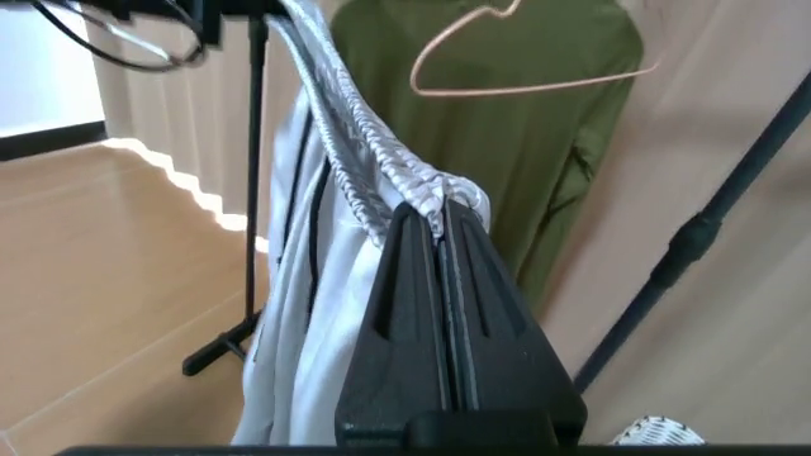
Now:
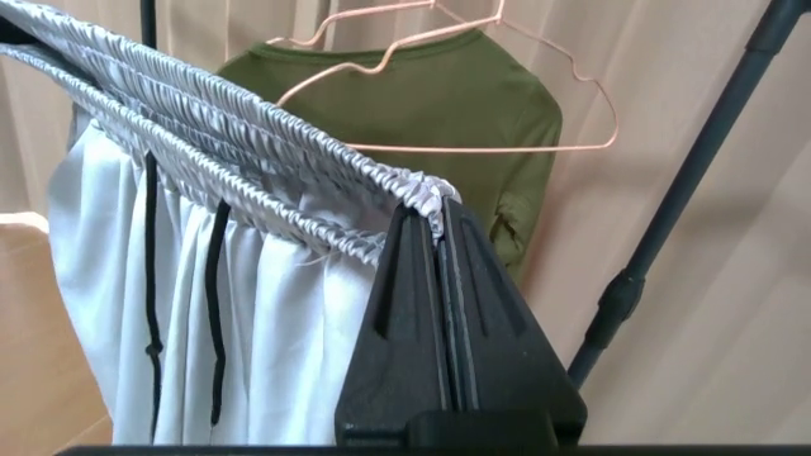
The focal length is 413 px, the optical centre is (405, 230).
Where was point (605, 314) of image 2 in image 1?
[674, 254]
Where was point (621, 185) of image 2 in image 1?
[709, 138]
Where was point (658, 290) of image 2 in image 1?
[733, 250]
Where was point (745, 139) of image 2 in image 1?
out of view
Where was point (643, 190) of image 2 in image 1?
[732, 144]
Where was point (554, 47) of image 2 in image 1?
out of view
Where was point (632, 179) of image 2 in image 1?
[722, 132]
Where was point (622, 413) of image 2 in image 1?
[676, 370]
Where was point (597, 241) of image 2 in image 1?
[674, 195]
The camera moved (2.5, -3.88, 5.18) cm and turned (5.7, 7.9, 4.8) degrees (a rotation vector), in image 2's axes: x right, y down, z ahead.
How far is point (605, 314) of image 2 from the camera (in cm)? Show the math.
In image 1: (674, 254)
Lens distortion: small
Corrected for the turn = (674, 254) rotated by (-5.7, -7.9, -4.8) degrees = (603, 273)
Disparity in y = 273 - 314 = -41 px
Pixels from centre = 273 - 230 = 43 px
Depth = (focal length * move down - pixels from centre * move ahead) / disparity = (413 * (-3.88) - 43 * 5.18) / (-41) = (-1602.44 - 222.74) / (-41) = -1825.18 / (-41) = 44.5 cm
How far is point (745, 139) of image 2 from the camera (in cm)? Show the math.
In image 1: out of view, so can't triangulate
Depth by eye ≈ 54.6 cm
